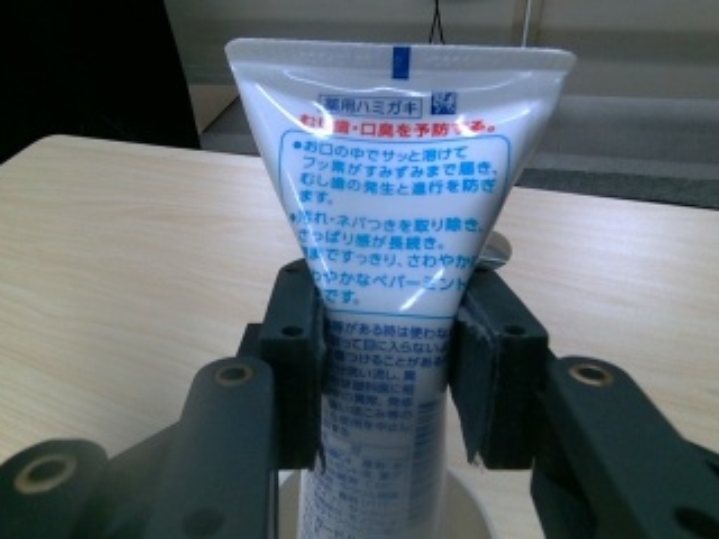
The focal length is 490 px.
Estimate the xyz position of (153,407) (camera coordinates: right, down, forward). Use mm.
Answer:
(-129, 86, 299)

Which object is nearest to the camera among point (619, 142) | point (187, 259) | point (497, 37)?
point (187, 259)

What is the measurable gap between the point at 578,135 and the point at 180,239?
133.3 centimetres

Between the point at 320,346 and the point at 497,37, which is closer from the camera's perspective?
the point at 320,346

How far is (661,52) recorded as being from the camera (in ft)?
3.93

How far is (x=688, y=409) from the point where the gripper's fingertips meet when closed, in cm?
24.4

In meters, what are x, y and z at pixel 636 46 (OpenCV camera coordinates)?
(0.667, -0.539, 1.198)

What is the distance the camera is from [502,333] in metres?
0.08

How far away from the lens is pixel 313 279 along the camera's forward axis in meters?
0.09

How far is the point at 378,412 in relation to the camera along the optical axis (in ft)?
0.29

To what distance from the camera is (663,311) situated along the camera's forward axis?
0.32m

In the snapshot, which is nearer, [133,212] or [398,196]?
[398,196]

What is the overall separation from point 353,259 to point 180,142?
53.58 inches

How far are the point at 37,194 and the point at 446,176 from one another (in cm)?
53.7

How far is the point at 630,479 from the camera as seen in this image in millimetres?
53

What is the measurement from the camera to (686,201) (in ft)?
4.43

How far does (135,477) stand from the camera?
61 mm

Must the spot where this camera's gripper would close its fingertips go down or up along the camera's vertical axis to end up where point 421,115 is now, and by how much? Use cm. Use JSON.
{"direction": "up", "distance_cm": 3.3}

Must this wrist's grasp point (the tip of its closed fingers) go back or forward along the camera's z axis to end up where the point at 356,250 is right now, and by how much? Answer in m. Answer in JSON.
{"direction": "back", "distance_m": 0.025}

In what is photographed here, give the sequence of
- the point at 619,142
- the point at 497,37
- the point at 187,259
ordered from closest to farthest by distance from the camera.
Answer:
the point at 187,259
the point at 497,37
the point at 619,142

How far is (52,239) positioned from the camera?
1.420 feet

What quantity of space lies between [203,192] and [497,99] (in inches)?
16.35

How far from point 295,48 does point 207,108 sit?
182.9 centimetres

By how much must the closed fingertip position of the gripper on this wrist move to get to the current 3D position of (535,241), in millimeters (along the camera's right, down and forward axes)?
(128, -28, 260)

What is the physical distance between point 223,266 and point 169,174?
6.53 inches

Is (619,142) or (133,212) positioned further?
(619,142)

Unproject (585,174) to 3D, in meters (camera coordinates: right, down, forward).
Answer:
(0.665, -0.282, 1.468)
